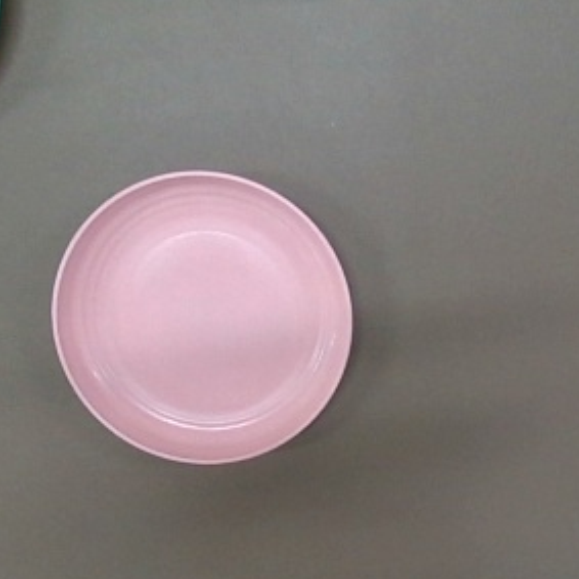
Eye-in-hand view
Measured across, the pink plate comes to 19.9 centimeters.
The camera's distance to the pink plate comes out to 54.9 centimeters.
